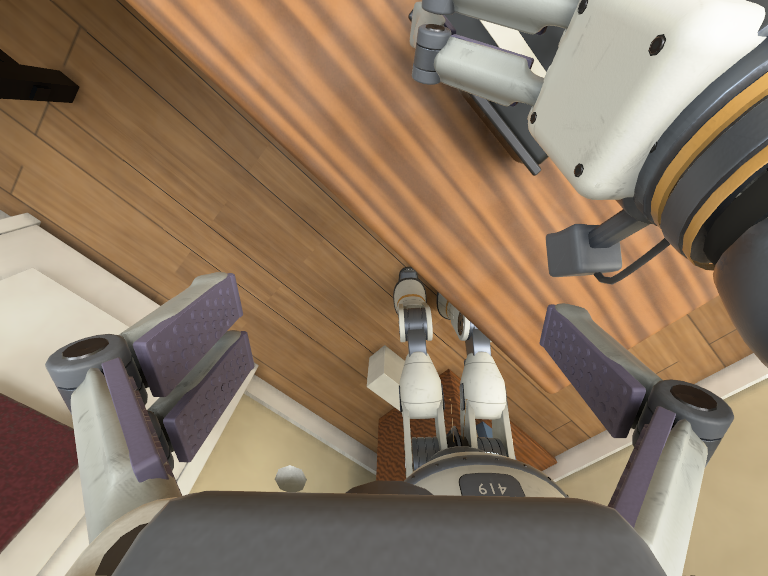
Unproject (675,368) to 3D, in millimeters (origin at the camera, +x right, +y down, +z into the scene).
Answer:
(1292, 357, 1435)

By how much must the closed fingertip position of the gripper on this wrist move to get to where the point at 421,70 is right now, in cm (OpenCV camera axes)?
(1.4, -11.4, 1.7)

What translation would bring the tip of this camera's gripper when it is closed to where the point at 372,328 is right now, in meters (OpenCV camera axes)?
(-0.052, 0.157, 1.238)

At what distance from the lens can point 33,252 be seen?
1.097 meters

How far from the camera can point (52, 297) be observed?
1.030 meters

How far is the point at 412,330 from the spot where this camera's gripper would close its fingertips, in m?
0.728

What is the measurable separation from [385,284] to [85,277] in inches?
42.86

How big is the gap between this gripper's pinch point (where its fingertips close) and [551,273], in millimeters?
93

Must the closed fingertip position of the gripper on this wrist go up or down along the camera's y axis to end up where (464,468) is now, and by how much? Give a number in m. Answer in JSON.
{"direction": "down", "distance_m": 0.278}

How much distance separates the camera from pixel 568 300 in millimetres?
385

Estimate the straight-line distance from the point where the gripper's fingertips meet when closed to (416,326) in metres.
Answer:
0.728

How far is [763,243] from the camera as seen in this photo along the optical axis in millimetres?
70

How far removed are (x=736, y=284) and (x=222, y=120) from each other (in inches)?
48.61

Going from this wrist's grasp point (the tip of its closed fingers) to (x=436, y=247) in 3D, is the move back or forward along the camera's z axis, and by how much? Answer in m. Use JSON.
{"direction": "forward", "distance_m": 0.226}

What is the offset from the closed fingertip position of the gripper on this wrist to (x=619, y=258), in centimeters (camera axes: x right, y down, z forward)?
(10.6, -2.8, 1.9)

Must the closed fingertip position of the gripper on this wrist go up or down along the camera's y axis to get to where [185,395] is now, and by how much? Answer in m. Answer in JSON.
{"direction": "down", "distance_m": 0.019}

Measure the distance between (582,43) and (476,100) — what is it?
0.164 meters

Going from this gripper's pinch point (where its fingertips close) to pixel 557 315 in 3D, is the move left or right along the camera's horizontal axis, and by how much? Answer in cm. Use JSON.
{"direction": "right", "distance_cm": 6.0}

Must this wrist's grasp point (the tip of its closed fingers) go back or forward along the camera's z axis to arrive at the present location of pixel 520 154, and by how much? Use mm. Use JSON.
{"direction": "forward", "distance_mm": 135}

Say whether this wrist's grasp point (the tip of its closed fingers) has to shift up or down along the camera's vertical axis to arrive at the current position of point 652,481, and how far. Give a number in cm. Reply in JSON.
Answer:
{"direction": "down", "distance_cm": 2.2}
